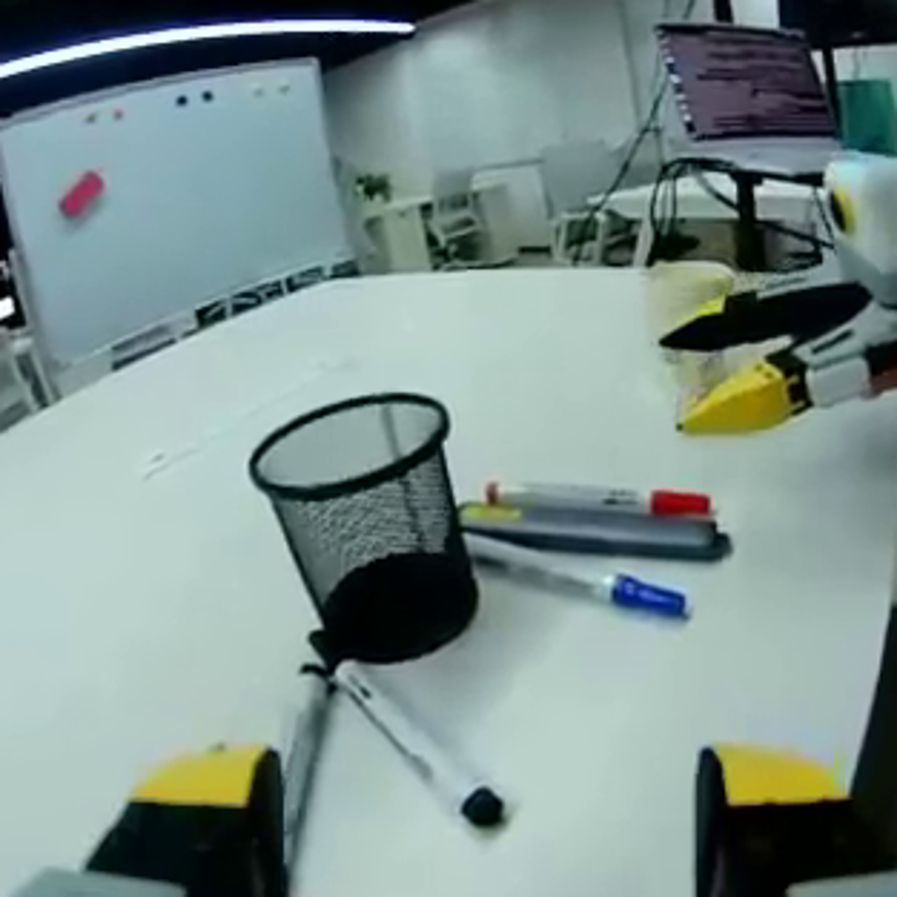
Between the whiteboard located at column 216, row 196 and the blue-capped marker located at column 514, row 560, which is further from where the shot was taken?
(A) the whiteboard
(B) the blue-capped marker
A
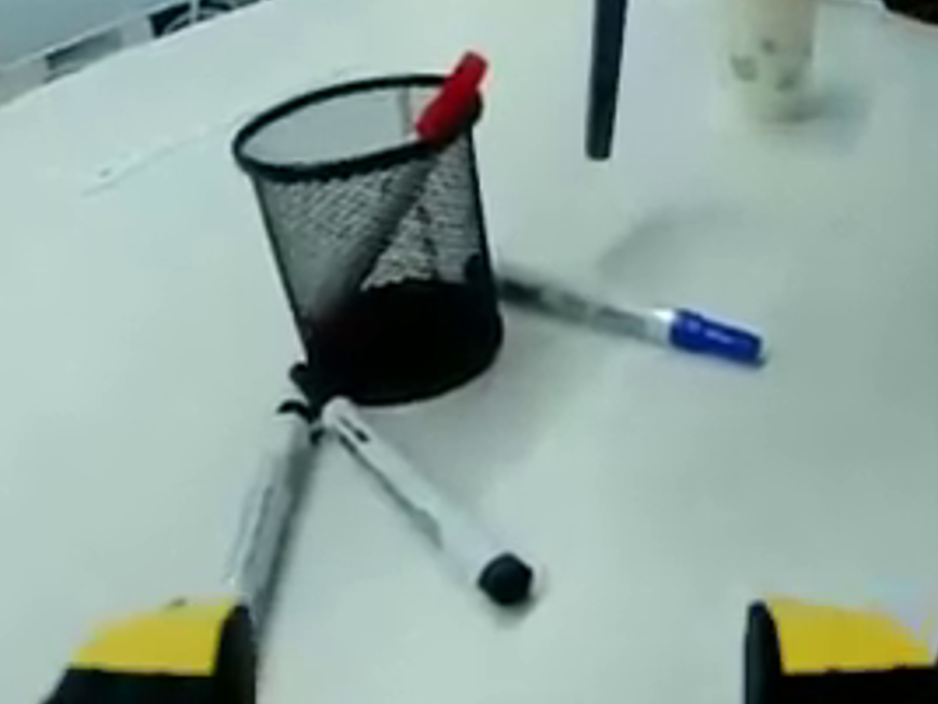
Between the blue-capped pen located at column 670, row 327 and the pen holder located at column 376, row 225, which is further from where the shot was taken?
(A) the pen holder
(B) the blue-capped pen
B
